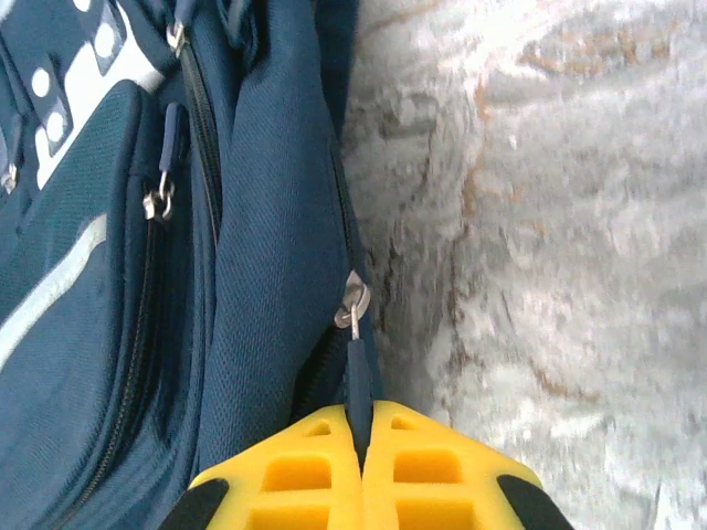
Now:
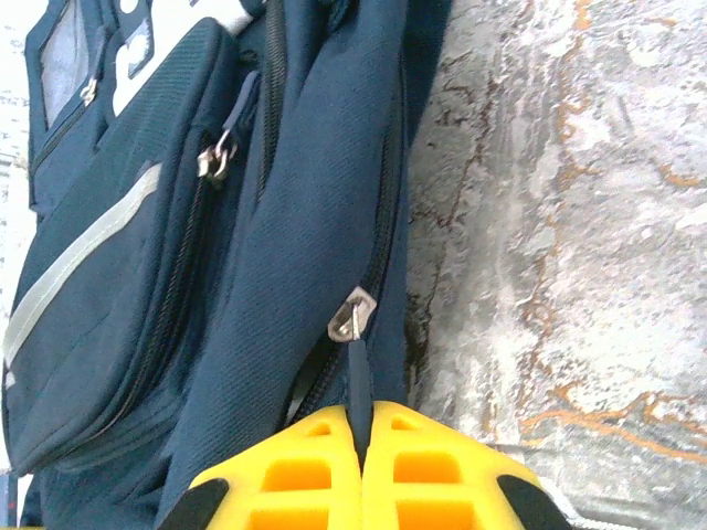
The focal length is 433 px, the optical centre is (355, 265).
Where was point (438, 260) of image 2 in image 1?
hidden
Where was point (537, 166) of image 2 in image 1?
[432, 345]
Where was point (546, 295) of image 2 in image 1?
hidden
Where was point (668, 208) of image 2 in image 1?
[545, 412]
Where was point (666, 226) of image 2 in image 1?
[544, 431]
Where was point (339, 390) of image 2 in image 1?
moved
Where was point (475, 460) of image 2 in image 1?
on the gripper
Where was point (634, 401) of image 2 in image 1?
out of view
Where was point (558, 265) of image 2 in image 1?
hidden
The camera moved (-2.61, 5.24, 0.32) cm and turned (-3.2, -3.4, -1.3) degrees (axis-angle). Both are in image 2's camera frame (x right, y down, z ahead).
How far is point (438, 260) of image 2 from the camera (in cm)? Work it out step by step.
Same point in image 1: hidden, so can't triangulate
Depth by eye ≈ 16.4 cm
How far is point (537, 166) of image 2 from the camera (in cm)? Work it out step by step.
Same point in image 1: (432, 345)
Lens distortion: small
Corrected for the turn = (432, 345) rotated by (3.2, 3.4, 1.3) degrees = (456, 323)
Parallax in y = 323 - 166 = 157 px
Pixels from centre = 323 - 265 = 58 px
Depth = (focal length × move down - pixels from centre × move ahead) / parallax = (433 × 5.24 - 58 × 0.32) / 157 = (2268.92 - 18.56) / 157 = 2250.36 / 157 = 14.3 cm
